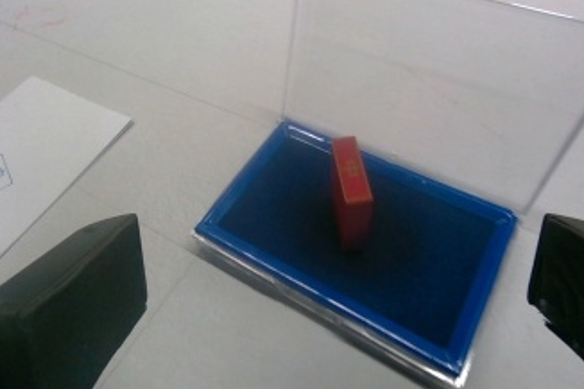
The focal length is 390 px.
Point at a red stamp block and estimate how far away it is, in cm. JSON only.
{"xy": [352, 194], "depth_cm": 14.7}
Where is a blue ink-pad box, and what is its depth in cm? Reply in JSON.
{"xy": [298, 223], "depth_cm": 18.8}
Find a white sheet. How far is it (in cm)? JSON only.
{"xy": [2, 181], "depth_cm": 23.8}
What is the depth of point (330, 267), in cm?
17.5
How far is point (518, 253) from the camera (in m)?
0.189
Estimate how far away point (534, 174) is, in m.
0.211
